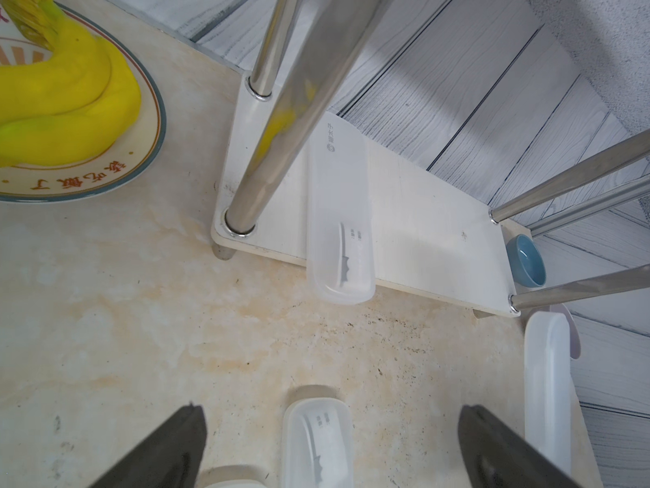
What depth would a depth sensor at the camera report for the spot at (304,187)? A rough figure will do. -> 12 inches
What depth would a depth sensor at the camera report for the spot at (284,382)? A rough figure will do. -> 11 inches
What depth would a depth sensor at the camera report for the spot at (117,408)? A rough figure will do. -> 8 inches
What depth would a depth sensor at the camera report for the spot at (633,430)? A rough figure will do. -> 21 inches
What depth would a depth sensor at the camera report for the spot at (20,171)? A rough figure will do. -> 9 inches
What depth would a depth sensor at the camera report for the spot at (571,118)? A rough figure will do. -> 20 inches
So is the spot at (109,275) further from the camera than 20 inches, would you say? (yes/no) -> No
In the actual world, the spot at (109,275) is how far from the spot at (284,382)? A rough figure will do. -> 7 inches
